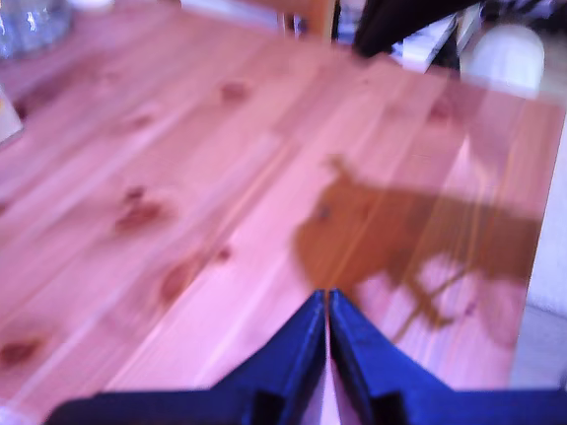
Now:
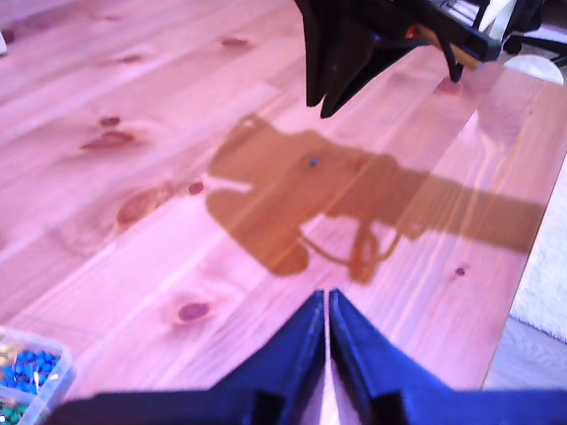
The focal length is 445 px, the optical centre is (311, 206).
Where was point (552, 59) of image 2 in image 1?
[531, 24]
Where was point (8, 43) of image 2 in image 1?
[23, 119]
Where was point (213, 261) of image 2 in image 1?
[252, 328]
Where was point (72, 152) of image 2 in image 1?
[106, 232]
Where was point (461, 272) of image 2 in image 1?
[470, 313]
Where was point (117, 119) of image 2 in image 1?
[142, 189]
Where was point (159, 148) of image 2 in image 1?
[184, 217]
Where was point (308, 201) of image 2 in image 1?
[326, 255]
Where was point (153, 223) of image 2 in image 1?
[192, 296]
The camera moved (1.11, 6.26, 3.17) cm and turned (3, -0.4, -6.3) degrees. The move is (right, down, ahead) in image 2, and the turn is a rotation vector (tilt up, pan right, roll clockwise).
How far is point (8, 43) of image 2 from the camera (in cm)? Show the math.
In image 1: (23, 119)
Lens distortion: small
Without the rotation = (23, 119) rotated by (-3, 0.4, 6.3) degrees = (40, 113)
Disparity in y = 113 − 43 = 70 px
Pixels from centre = 113 − 206 = -93 px
Depth = (focal length × move down − pixels from centre × move ahead) / disparity = (445 × 6.26 − (-93) × 3.17) / 70 = (2785.7 − (-294.81)) / 70 = 3080.51 / 70 = 44.0 cm
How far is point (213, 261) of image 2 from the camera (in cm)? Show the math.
In image 1: (252, 328)
Lens distortion: small
Without the rotation = (252, 328) rotated by (-3, 0.4, 6.3) degrees = (240, 346)
Disparity in y = 346 − 261 = 85 px
Pixels from centre = 346 − 206 = 140 px
Depth = (focal length × move down − pixels from centre × move ahead) / disparity = (445 × 6.26 − 140 × 3.17) / 85 = (2785.7 − 443.8) / 85 = 2341.9 / 85 = 27.6 cm
